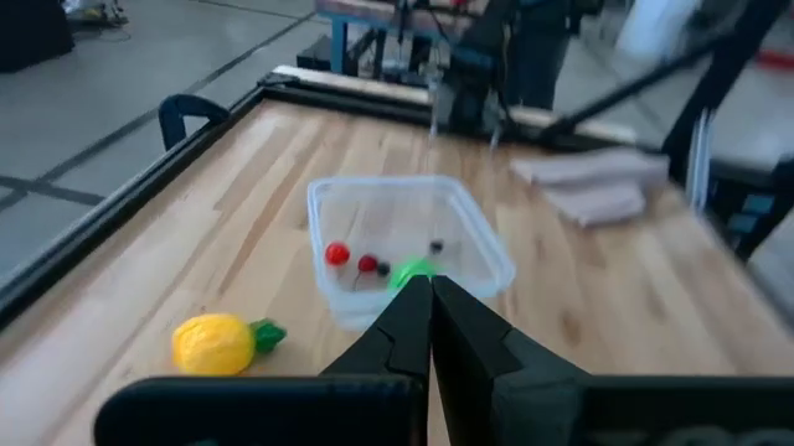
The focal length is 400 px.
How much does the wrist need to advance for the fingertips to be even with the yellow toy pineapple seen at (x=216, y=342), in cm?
14.3 centimetres.

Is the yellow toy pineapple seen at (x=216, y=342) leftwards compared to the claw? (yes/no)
Yes.

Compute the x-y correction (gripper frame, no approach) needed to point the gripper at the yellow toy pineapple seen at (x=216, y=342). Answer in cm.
14.2 centimetres to the left and 12.0 centimetres down.

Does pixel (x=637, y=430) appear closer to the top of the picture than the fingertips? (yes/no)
No.

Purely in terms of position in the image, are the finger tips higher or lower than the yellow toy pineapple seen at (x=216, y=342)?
Higher.

